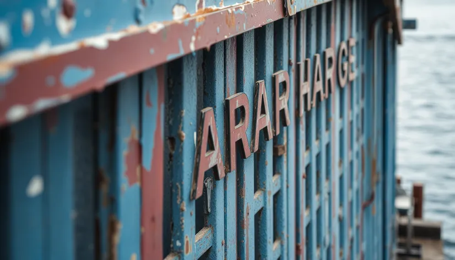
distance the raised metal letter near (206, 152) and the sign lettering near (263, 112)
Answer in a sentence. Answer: The distance of the raised metal letter near (206, 152) from the sign lettering near (263, 112) is about 2.6 ft.
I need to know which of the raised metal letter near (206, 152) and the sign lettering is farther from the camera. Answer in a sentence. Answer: Comparing the raised metal letter near (206, 152) with the sign lettering, the object at greater depth is the sign lettering.
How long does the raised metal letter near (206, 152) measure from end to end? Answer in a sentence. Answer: In the real world, the longest dimension of the raised metal letter near (206, 152) is about 1.0 ft.
